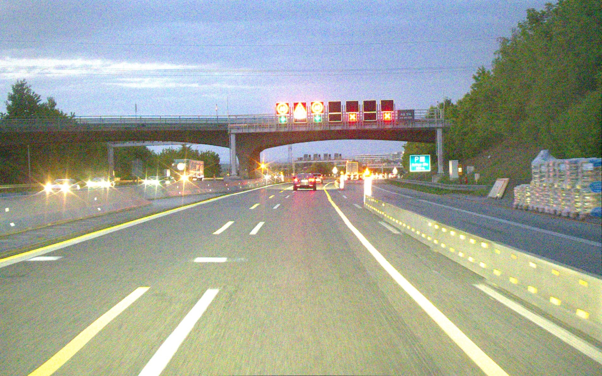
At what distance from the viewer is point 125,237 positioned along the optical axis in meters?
24.2

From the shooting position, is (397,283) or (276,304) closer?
(276,304)

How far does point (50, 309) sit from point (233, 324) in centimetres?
236

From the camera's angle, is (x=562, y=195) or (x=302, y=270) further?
(x=562, y=195)

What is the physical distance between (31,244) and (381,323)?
38.3 feet

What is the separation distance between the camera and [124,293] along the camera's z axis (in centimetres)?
1330

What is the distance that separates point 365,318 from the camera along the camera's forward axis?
36.4 feet

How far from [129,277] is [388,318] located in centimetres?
539

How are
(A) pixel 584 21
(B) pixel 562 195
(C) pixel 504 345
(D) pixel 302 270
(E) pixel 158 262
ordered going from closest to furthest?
(C) pixel 504 345
(D) pixel 302 270
(E) pixel 158 262
(B) pixel 562 195
(A) pixel 584 21

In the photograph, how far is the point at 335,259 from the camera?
18.6 meters

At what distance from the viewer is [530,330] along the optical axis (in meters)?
10.4

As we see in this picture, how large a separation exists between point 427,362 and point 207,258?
10.4 meters

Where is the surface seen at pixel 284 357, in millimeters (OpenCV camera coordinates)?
(-120, 1413, 8798)

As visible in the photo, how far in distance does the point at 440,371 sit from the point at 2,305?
5.89 meters

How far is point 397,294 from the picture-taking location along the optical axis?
13270 millimetres

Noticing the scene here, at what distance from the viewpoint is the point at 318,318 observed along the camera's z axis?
436 inches

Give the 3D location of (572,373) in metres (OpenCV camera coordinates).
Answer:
(2.07, 1.42, 8.13)

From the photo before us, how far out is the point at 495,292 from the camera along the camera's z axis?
13611 millimetres

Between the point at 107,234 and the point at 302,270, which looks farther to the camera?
the point at 107,234

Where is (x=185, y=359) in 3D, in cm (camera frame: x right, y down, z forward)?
(-92, 140, 864)

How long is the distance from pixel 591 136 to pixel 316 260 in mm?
27410

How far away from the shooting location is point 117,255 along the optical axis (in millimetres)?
19127

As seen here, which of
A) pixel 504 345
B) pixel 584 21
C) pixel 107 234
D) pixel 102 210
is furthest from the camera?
pixel 584 21
